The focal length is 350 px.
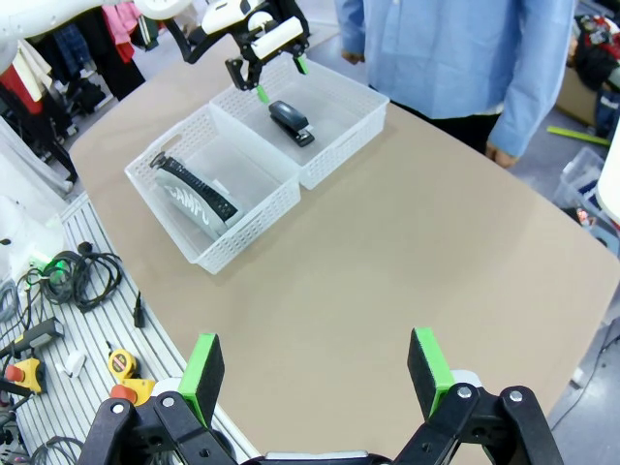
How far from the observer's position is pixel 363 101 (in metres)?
0.62

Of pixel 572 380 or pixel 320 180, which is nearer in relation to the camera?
pixel 320 180

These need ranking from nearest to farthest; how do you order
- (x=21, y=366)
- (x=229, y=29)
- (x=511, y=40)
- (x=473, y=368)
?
(x=473, y=368)
(x=229, y=29)
(x=511, y=40)
(x=21, y=366)

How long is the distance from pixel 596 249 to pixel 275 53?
2.001ft

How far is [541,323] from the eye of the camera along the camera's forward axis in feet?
1.39

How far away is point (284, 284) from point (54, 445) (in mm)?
688

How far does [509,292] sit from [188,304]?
1.618 feet

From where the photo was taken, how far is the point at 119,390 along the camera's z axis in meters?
0.51

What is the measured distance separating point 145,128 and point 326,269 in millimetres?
599

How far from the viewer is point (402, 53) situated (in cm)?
61.1

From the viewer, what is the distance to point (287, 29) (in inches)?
17.34

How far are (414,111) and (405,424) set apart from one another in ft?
2.08

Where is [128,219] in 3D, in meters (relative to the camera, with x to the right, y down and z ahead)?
(-0.367, -0.040, 0.645)

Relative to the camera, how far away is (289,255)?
546 millimetres

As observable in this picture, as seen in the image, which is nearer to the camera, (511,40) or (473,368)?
(473,368)

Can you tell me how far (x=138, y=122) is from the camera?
2.630ft

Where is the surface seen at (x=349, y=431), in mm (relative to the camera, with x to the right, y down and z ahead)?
(50, 249, 409)

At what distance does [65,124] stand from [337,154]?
2.77 m

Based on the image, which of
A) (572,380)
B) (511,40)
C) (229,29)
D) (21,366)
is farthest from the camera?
(572,380)

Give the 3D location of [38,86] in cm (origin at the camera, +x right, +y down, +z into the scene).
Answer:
(-148.5, -83.3, 137.0)

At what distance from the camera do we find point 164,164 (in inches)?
22.43

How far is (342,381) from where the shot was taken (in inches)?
17.44

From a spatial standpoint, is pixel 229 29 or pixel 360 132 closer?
pixel 229 29
